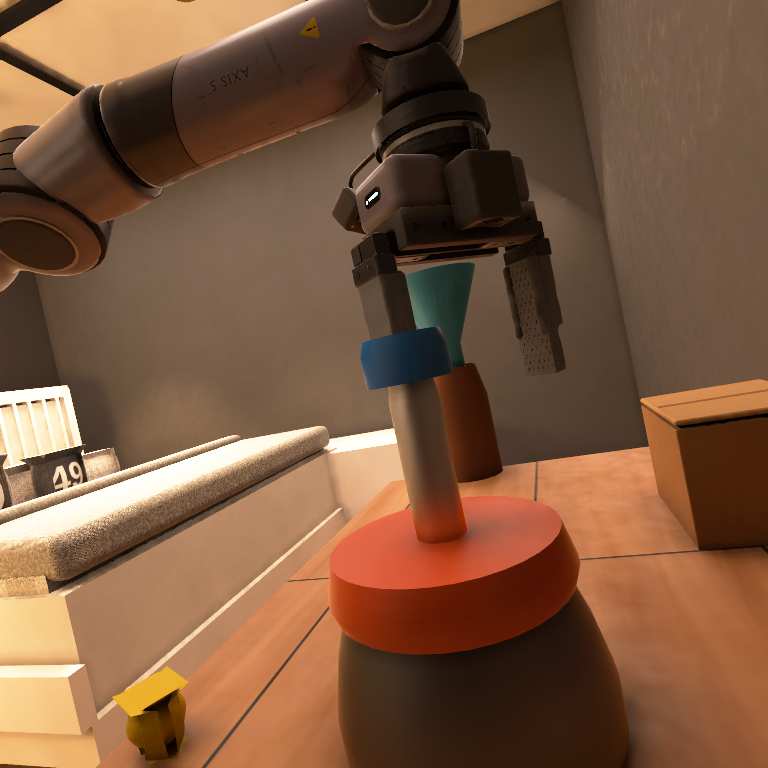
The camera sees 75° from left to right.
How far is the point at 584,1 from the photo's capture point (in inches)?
90.13

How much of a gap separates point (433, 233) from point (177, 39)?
119.98 inches

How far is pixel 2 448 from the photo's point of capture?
323.4cm

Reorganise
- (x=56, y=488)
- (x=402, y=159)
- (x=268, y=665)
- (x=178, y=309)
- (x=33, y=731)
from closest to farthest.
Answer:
(x=402, y=159)
(x=268, y=665)
(x=33, y=731)
(x=56, y=488)
(x=178, y=309)

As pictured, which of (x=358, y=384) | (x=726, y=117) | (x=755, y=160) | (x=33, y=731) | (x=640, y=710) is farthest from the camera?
(x=358, y=384)

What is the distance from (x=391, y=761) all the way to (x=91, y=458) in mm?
3682

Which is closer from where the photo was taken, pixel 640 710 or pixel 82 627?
pixel 640 710

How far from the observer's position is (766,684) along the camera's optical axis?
0.204 metres

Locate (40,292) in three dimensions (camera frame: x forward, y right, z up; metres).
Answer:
(4.282, -2.932, 0.781)

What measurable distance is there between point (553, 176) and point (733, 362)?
6.647 ft

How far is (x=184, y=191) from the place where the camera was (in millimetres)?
3763

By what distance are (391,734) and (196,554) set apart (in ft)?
5.908

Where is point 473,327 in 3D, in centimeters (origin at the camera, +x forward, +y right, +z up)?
(321.6, 57.4, 36.2)

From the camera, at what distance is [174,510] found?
1.732 meters

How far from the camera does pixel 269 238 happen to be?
358.9cm

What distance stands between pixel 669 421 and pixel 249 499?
6.559 feet

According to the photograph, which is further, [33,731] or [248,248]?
[248,248]

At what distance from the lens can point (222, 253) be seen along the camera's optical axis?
3715 millimetres

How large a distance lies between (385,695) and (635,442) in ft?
10.495

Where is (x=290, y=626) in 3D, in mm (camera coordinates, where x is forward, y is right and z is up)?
(339, -63, -164)

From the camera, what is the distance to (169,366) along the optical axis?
395.3 cm

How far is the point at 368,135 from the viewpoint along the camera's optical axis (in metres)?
3.303

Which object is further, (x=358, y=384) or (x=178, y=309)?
(x=178, y=309)
